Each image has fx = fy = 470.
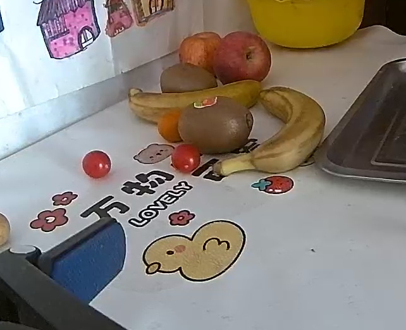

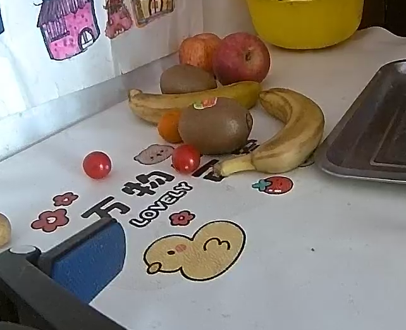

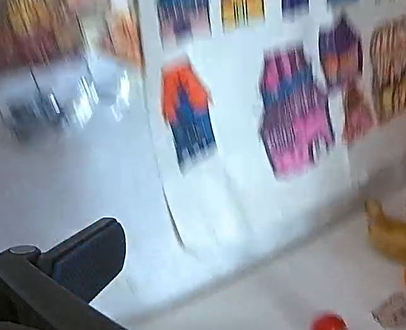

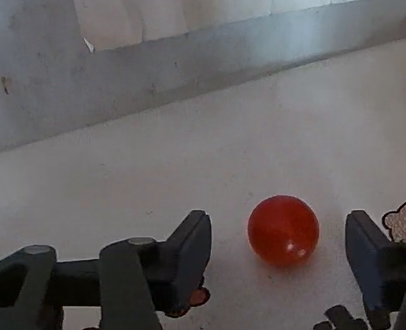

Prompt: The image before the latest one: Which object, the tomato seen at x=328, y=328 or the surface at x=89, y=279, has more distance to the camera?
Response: tomato seen at x=328, y=328

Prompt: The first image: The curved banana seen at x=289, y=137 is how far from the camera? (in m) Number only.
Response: 0.387

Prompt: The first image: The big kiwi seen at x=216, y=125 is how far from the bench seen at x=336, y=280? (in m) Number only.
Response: 0.185

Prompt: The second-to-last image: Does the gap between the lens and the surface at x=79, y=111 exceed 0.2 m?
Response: yes

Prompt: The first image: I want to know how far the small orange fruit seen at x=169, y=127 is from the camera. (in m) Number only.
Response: 0.462

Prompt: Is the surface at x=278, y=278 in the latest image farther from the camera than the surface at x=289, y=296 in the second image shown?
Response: no

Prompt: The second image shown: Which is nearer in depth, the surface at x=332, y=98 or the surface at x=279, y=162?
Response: surface at x=279, y=162

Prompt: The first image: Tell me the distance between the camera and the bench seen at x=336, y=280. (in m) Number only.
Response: 0.273

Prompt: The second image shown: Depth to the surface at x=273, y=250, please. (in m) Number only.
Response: 0.310

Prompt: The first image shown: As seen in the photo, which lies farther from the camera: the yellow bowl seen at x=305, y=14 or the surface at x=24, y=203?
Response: yellow bowl seen at x=305, y=14

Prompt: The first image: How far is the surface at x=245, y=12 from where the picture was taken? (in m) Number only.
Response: 0.763

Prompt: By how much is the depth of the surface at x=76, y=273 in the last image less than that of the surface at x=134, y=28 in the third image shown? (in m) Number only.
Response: 0.248

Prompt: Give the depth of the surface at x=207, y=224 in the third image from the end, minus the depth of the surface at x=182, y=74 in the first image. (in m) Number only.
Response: -0.180

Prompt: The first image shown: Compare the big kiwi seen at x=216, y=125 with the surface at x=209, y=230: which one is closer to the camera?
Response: surface at x=209, y=230

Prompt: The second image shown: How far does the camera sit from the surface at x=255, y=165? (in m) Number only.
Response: 0.391

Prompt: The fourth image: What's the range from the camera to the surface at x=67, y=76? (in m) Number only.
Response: 0.247

